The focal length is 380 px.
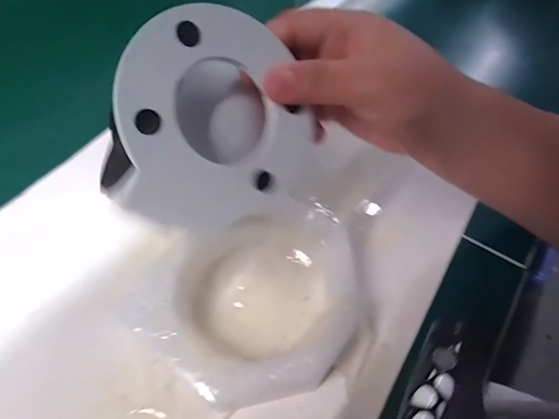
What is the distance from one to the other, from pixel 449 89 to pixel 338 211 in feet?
0.522

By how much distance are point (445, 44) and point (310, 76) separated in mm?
574

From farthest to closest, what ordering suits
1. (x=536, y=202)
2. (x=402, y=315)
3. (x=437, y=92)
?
(x=402, y=315)
(x=536, y=202)
(x=437, y=92)

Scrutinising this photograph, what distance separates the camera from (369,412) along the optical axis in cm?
23.7

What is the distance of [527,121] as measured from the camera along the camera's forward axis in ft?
0.690

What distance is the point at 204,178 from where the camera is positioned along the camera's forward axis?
175 mm

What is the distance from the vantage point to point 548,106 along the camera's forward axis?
608 millimetres

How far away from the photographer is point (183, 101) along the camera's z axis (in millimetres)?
177

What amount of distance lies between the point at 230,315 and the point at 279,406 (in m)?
0.070

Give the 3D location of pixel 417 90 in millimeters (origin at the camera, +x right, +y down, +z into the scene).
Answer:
(66, -57, 181)

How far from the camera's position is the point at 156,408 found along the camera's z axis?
23.8 centimetres

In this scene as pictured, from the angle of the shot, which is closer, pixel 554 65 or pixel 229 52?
pixel 229 52

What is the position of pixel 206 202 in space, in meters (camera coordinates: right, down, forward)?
(-0.036, -0.004, 0.185)

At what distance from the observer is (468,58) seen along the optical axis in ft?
2.087

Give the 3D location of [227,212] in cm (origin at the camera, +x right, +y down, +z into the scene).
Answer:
(-2.6, 0.2, 19.0)

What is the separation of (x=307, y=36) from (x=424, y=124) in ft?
0.245

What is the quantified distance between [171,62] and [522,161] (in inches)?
7.95

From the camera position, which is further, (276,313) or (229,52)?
(276,313)

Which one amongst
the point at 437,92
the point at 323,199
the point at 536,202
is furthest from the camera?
the point at 323,199

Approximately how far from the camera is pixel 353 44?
18.6 cm

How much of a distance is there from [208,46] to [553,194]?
8.89 inches

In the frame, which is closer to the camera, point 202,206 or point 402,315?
point 202,206

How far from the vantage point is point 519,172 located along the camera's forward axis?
228 millimetres
